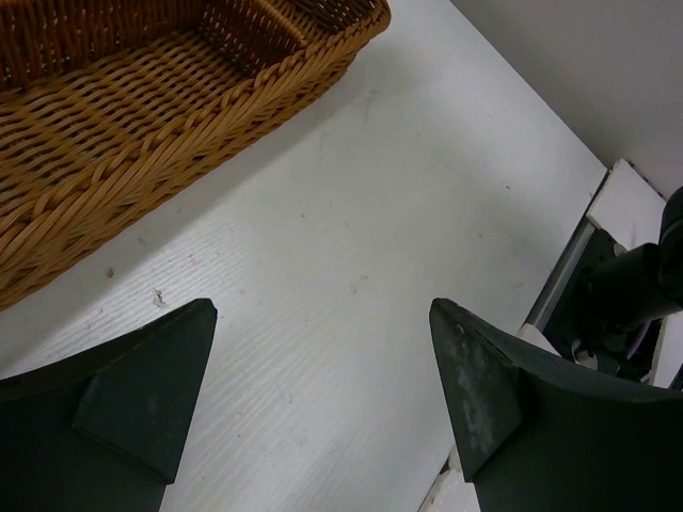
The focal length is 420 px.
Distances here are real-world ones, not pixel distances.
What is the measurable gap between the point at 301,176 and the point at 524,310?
215 millimetres

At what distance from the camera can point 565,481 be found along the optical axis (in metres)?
0.06

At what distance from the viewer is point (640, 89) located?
0.54 m

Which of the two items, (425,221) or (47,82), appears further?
(425,221)

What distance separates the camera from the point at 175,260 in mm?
231

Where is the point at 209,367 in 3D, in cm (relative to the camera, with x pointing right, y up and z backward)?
(-6.4, -5.5, -21.5)

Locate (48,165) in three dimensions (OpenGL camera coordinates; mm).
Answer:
(-149, 50, -215)

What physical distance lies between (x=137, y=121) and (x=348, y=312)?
0.18 m

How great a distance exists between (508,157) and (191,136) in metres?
0.36

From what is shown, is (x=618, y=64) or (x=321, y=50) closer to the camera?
(x=321, y=50)

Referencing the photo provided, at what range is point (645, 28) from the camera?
50.8 cm

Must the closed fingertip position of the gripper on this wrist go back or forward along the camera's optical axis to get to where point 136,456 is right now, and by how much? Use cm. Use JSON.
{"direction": "back", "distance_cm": 5.4}

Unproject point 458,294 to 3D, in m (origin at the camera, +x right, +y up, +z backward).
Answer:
(0.096, -0.025, -0.320)

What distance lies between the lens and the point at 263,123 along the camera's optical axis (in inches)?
11.05

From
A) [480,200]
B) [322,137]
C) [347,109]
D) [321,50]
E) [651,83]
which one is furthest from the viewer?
[651,83]

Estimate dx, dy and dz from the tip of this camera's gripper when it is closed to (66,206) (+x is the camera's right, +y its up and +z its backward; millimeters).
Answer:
(-97, 38, -7)

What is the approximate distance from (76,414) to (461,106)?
18.27 inches

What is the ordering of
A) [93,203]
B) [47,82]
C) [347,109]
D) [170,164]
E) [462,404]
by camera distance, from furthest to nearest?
[347,109], [47,82], [170,164], [93,203], [462,404]

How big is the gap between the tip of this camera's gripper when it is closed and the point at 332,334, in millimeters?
110

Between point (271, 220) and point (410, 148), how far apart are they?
0.548ft

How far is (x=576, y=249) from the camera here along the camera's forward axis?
41.7cm

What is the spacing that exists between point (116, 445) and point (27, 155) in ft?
0.63

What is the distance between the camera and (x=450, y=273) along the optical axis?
326mm

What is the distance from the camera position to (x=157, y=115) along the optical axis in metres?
0.26

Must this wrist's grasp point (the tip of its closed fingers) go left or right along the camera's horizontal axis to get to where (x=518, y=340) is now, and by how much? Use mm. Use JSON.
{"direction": "right", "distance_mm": 49}

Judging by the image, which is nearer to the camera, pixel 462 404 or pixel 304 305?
pixel 462 404

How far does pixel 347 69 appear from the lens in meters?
0.36
